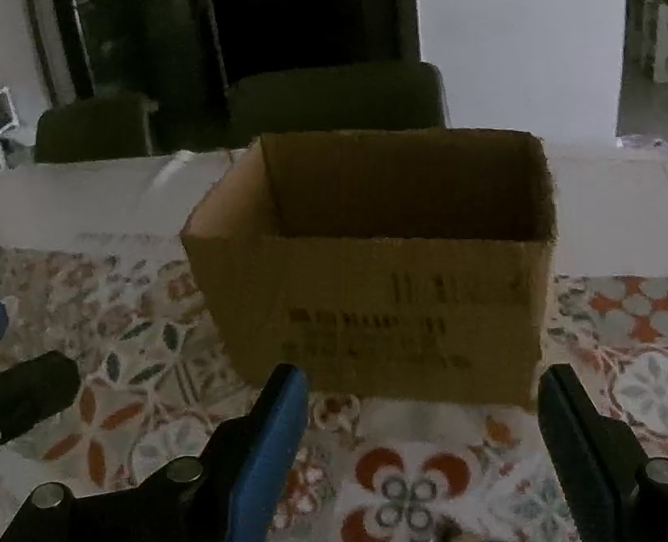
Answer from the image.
Pick the farther one: the spot at <412, 131> or the spot at <632, 466>.
Answer:
The spot at <412, 131>
Estimate the camera's range to the spot at <144, 372>.
Answer:
42.9 cm
which one is more distant the spot at <421, 399> or the spot at <75, 341>
Answer:
The spot at <75, 341>
Which has the larger distance to the camera, the spot at <491, 424> or the spot at <153, 395>?
Answer:
The spot at <153, 395>
Length of the straight line joining the spot at <144, 372> and the spot at <632, 466>?
Answer:
42.7 cm
